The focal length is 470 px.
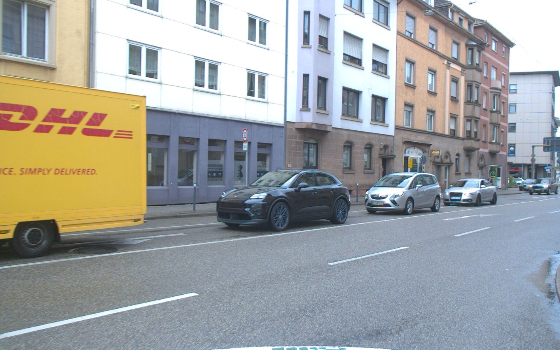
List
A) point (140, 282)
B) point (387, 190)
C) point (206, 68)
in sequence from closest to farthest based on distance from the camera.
point (140, 282), point (387, 190), point (206, 68)

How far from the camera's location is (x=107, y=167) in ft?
28.6

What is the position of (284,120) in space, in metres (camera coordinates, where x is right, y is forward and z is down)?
(-0.02, 24.81, -2.59)

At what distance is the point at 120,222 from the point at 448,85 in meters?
38.5

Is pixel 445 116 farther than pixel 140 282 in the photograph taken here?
Yes

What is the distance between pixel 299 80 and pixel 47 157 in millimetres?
18929

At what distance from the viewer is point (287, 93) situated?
82.1 feet

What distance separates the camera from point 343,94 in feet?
111

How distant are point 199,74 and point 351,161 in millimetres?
12973

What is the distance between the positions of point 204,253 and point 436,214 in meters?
12.4

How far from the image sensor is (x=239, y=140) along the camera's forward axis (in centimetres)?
2255

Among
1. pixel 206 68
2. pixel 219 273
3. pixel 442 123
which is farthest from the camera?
pixel 442 123

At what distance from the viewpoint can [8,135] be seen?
7.31 meters

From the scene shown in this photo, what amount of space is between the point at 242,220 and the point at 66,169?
508 cm

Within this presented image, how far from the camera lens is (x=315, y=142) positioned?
1085 inches

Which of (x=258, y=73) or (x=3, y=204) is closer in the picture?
(x=3, y=204)

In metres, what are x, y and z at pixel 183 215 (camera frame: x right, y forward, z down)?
(-3.69, 17.16, 1.49)

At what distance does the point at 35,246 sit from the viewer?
782 cm

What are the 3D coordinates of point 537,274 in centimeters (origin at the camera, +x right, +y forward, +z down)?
(426, 792, 165)

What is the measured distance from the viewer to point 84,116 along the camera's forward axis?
8.39 m

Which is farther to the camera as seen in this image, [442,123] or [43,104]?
[442,123]

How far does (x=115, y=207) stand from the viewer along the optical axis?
8.87 meters

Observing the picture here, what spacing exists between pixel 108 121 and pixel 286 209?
5.38m
